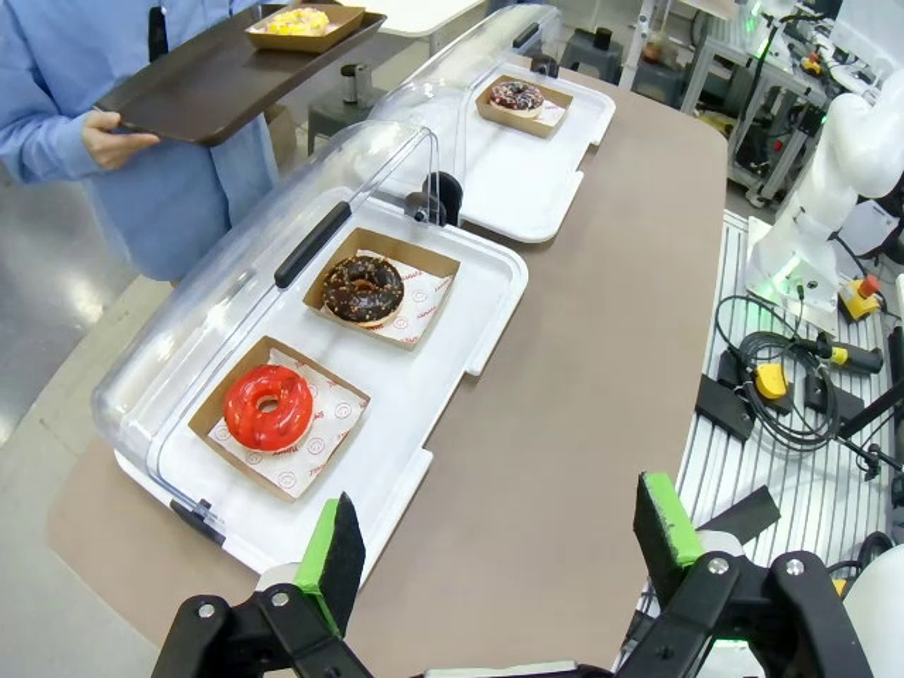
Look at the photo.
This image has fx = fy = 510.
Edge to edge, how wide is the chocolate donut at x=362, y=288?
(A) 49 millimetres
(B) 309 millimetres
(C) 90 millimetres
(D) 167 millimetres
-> C
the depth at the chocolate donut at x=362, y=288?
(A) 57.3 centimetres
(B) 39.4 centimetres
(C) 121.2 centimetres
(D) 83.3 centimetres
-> A
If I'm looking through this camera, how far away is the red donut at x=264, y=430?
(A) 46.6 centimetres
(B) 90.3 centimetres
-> A
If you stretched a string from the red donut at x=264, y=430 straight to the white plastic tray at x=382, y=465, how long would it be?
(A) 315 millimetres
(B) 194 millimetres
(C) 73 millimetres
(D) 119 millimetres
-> D
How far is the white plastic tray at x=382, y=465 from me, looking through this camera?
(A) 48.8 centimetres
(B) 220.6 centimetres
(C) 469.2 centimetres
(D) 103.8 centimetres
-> A
